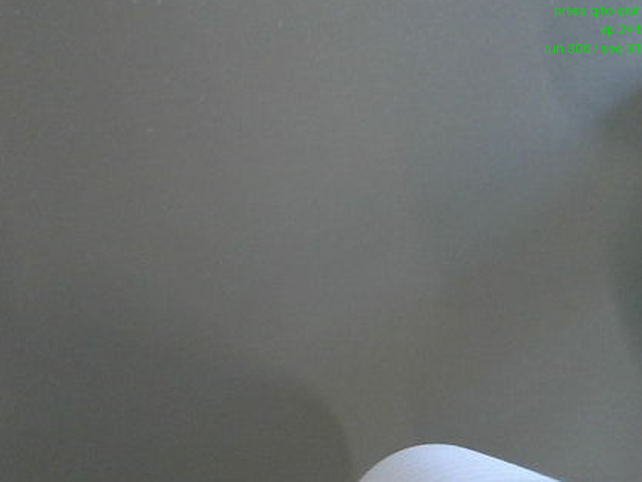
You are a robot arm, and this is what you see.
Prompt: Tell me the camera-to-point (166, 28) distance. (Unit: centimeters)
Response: 26.7 cm

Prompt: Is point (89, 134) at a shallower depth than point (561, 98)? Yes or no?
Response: yes

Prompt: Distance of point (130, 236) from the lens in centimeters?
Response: 25.0 cm

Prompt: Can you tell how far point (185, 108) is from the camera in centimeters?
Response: 26.3 cm

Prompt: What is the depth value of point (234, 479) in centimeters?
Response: 24.3 cm

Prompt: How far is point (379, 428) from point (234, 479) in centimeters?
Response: 5.4 cm

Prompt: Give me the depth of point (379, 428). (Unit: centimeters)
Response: 25.6 cm

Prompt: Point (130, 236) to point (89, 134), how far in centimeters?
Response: 4.0 cm

